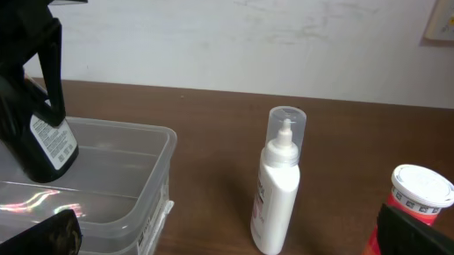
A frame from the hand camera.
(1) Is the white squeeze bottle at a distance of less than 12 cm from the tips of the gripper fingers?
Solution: no
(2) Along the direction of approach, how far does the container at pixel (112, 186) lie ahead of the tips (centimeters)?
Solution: 19.6
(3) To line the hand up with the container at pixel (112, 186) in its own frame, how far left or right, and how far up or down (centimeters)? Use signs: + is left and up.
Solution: 12.2, -13.5
